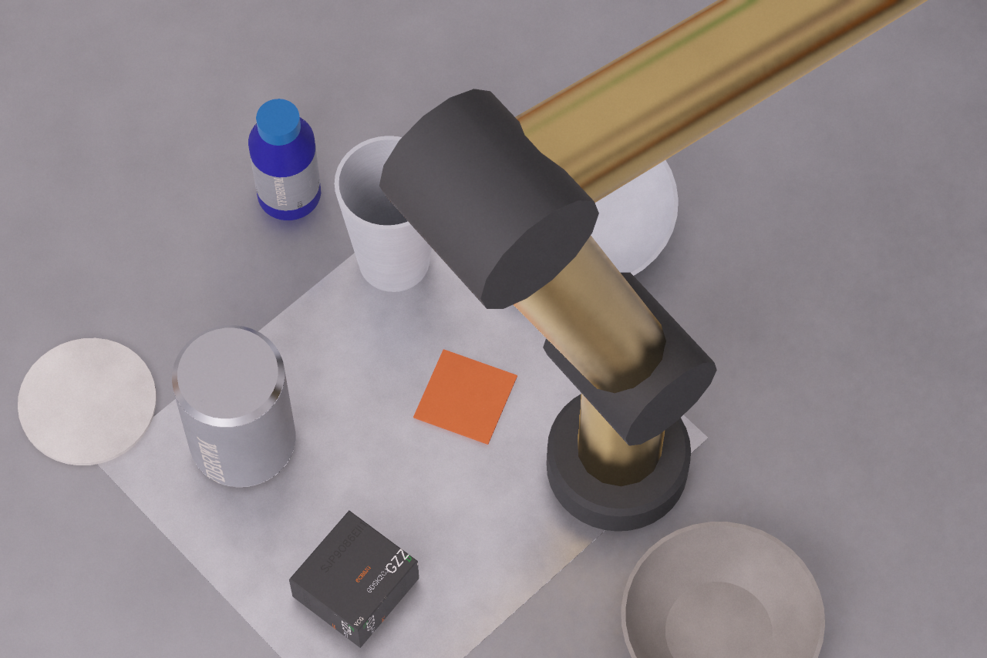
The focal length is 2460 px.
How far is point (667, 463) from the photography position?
166.5cm

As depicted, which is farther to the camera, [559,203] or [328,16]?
[328,16]

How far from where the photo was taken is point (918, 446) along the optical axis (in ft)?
5.611

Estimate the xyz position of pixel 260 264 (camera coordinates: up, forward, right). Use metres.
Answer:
(0.046, 1.773, -0.168)

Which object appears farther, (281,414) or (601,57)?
(601,57)

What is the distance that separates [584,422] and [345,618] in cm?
20.3

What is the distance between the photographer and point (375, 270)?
173.0 centimetres

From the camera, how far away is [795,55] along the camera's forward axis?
50.47 inches

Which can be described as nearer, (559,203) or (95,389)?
(559,203)

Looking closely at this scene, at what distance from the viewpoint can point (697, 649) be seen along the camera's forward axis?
1.641 meters

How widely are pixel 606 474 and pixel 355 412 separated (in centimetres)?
19.1

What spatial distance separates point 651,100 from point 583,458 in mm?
467

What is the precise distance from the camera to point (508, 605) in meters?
1.657

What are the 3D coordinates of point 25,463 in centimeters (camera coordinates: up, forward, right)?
(-9.3, 170.4, -32.4)

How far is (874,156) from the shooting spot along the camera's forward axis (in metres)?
1.813

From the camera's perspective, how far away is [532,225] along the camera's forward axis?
3.838 ft

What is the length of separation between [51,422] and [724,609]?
18.98 inches
